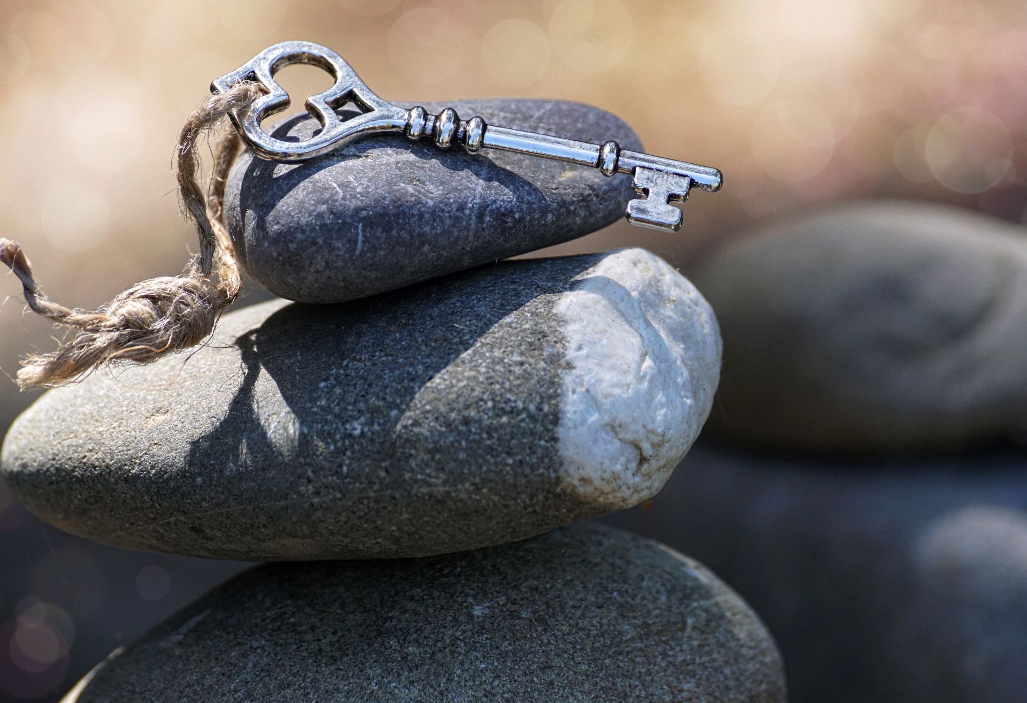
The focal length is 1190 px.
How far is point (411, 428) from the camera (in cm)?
15.0
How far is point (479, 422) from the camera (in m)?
0.149
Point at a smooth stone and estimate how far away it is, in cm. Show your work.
Location: (417, 201)
Edges: (232, 235), (639, 146)
Size in the image = sqrt((639 - 232)^2 + (235 - 146)^2) = 417 px
Actual size: about 5.6 cm
Depth = focal length * actual size / size in the image = 1190 * 5.6 / 417 = 16.0 cm
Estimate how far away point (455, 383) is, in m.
0.151
